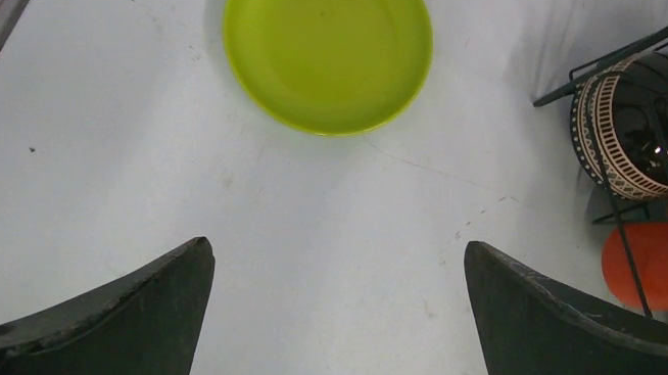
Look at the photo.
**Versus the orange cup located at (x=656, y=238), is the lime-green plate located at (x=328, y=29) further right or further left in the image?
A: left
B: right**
A

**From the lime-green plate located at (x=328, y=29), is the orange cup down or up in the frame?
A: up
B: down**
B

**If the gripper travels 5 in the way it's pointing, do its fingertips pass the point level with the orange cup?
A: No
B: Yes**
B

